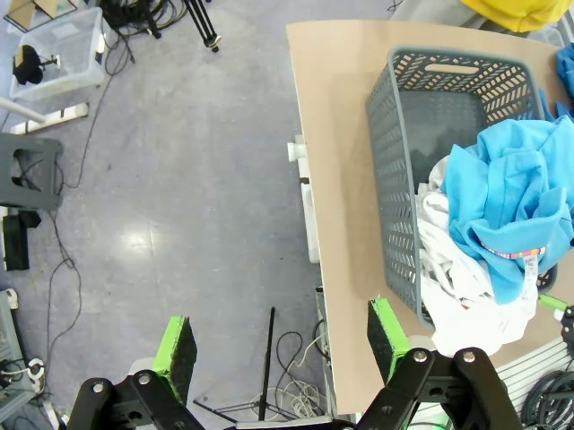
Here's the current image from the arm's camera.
<question>Determine the distance from the point at [47, 45] to the point at [125, 73]. Answer in m. Tell me briefly.</question>
<answer>roughly 0.59 m</answer>
<question>How far does the point at [212, 13] lie from the point of view of this shot? Answer in m. Tell me briefly.</question>
<answer>Looks like 1.27 m.</answer>
<question>What is the depth value of the point at [47, 45]? Answer in m. Tell me briefly.</question>
<answer>About 1.21 m from the camera.</answer>
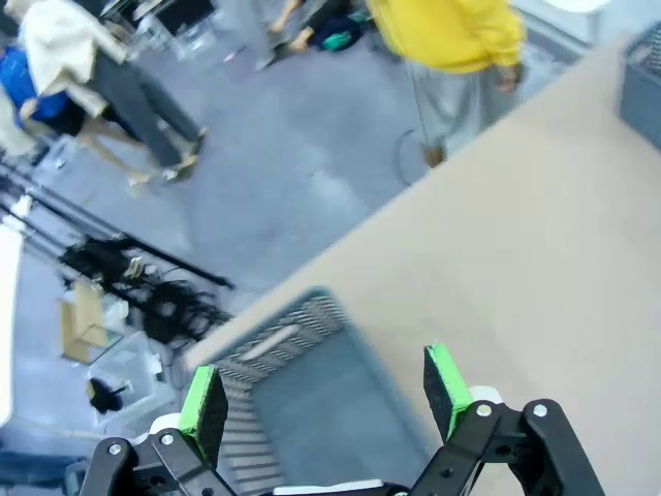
<question>Determine the distance from the point at [607, 219] to the point at [569, 163]. Answer in m. Tell me briefly.</question>
<answer>roughly 0.11 m</answer>
<question>How far does the point at [607, 219] lie from the point of view of this shot? Answer in m. Tell me briefly.</question>
<answer>Looks like 0.43 m.</answer>
<question>What is the depth value of the point at [616, 62]? Answer in m. Tell me briefly.</question>
<answer>About 0.52 m from the camera.</answer>
